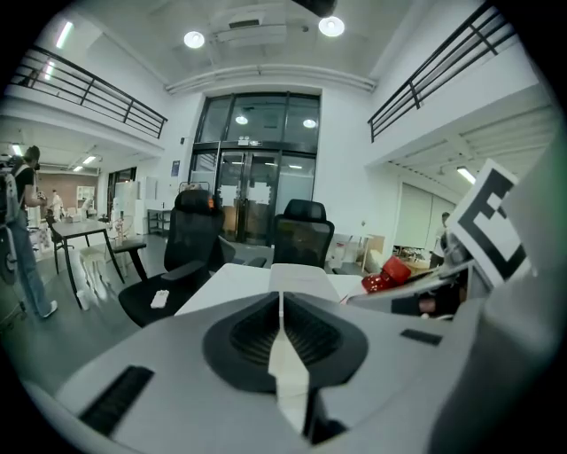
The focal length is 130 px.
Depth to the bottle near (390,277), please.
The depth of the bottle near (390,277) is 115 millimetres.
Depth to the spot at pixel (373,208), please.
The depth of the spot at pixel (373,208) is 2978 millimetres.
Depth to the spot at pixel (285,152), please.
The depth of the spot at pixel (285,152) is 3166 millimetres.
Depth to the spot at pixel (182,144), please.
The depth of the spot at pixel (182,144) is 2764 millimetres.
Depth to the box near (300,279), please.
The depth of the box near (300,279) is 402 millimetres.
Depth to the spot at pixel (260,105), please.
The depth of the spot at pixel (260,105) is 3031 millimetres.
